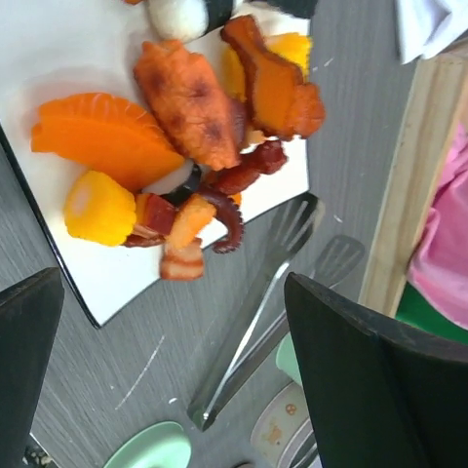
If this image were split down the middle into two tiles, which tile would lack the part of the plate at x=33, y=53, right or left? right
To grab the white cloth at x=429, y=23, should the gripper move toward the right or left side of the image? right
